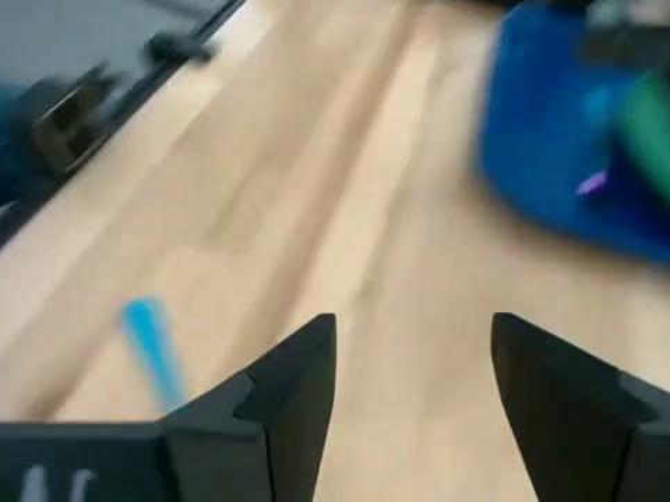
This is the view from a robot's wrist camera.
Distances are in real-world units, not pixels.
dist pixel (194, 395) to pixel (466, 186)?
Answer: 0.255 meters
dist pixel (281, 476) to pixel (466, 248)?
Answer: 0.287 meters
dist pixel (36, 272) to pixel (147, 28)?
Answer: 0.282 meters
